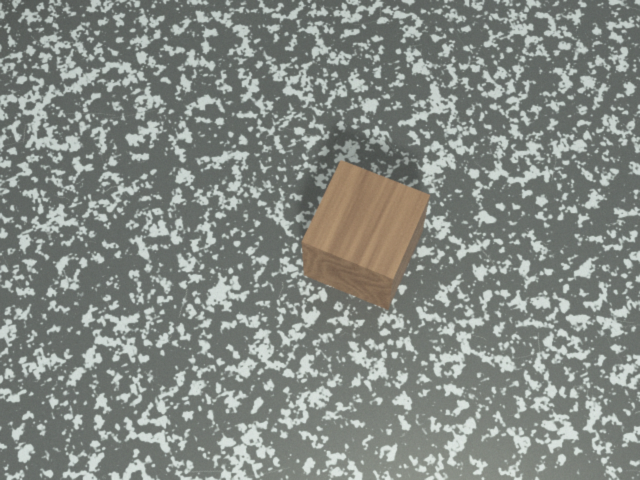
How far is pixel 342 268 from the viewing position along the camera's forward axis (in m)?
0.523

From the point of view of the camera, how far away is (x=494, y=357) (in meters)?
0.540

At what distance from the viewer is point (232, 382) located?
21.12 inches

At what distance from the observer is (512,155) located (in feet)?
1.903

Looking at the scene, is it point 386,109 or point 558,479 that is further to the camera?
point 386,109

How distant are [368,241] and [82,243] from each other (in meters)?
0.151

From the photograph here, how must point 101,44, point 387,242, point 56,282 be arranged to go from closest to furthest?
1. point 387,242
2. point 56,282
3. point 101,44

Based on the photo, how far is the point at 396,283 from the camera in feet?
1.752

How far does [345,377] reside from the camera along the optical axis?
1.762 ft

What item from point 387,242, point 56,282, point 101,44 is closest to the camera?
point 387,242

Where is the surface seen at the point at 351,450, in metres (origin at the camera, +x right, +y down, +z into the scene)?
(0.015, 0.099, 0.524)

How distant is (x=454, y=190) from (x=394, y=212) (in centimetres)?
6.5

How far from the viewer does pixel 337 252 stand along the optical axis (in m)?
0.512

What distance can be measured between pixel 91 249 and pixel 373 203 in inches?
5.84

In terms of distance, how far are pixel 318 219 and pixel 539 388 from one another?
13.4cm

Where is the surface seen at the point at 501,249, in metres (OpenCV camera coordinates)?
(0.091, 0.005, 0.561)

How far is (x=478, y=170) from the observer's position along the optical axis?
57.7 cm

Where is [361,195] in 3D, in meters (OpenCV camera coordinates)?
(0.019, -0.021, 0.522)

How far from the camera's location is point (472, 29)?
1.996 feet

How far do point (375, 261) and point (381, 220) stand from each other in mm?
21

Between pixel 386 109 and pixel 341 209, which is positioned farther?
pixel 386 109

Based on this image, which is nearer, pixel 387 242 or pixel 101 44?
pixel 387 242

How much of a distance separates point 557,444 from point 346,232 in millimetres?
141
